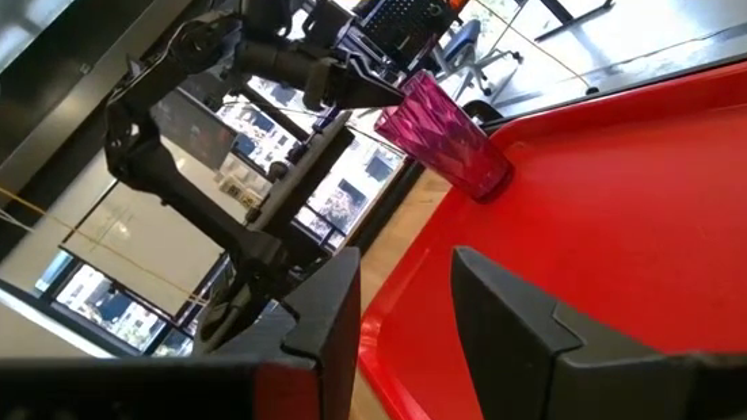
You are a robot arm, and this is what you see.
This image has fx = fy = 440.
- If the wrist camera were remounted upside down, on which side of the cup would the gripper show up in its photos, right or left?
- right
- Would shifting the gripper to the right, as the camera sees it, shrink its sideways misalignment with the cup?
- yes
